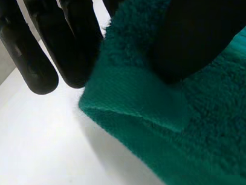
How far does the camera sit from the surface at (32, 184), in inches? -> 8.3
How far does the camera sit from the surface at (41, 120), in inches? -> 10.8
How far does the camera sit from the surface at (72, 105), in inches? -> 9.7
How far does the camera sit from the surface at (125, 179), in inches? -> 5.9
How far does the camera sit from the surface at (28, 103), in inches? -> 13.3
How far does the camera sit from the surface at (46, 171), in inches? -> 8.2
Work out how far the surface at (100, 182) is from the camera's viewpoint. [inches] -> 6.4
